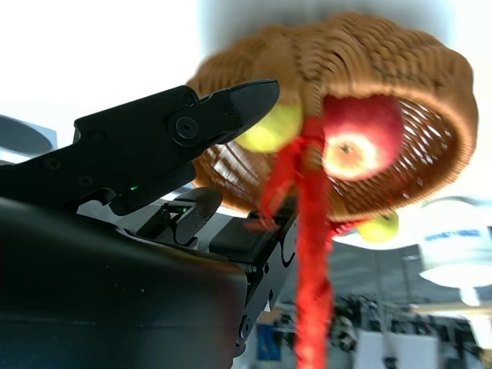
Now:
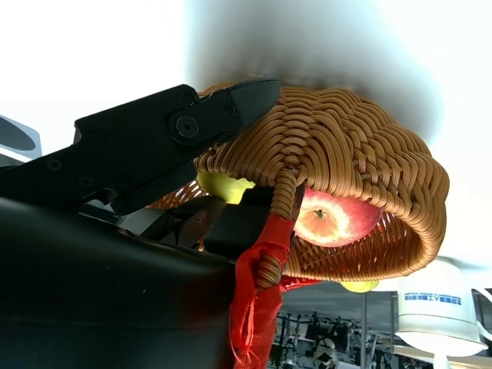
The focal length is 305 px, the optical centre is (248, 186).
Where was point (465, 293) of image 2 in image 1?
[482, 227]
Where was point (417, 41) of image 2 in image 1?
out of view
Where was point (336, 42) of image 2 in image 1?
out of view
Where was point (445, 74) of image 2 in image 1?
out of view
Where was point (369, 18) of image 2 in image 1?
out of view
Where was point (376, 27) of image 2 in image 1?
out of view
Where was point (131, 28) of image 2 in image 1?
out of view
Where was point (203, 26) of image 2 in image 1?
out of view
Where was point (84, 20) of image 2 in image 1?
out of view
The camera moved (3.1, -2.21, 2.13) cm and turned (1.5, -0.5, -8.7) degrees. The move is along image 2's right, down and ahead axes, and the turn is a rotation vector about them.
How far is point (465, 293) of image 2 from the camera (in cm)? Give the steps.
In image 1: (482, 227)
Lens distortion: too large to triangulate
Estimated depth ≈ 35.9 cm
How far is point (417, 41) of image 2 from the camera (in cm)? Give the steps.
In image 1: out of view, so can't triangulate
Estimated depth ≈ 15.1 cm
